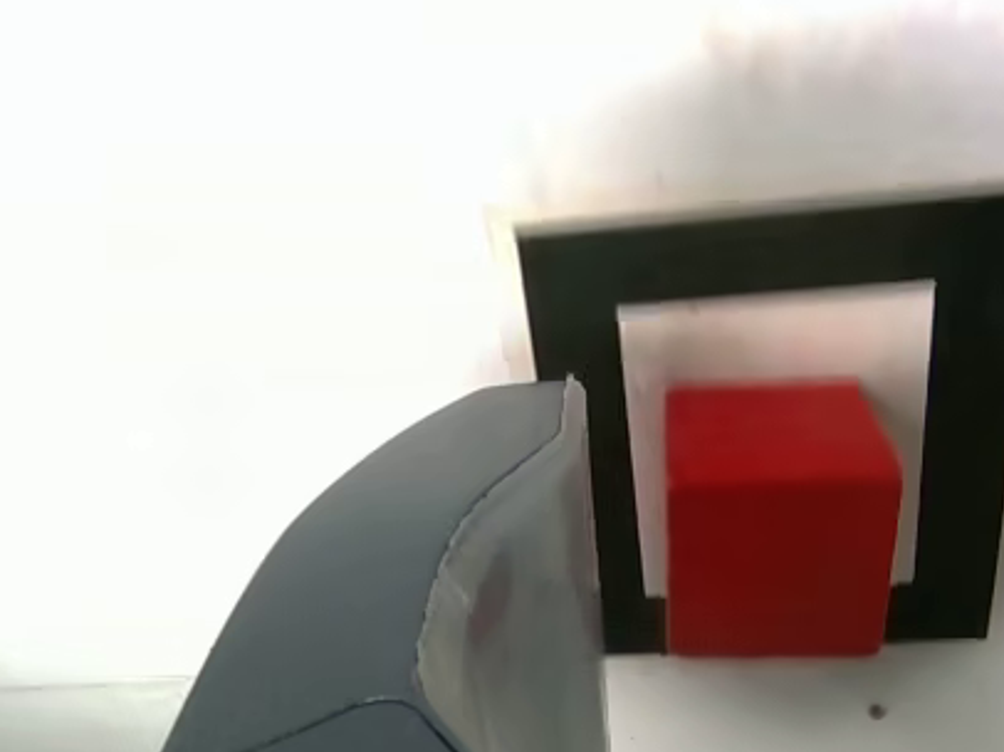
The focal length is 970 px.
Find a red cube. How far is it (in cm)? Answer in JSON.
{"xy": [782, 468], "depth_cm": 17.0}
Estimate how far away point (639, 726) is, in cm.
24.8
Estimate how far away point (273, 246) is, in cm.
19.1
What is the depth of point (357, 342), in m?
0.200
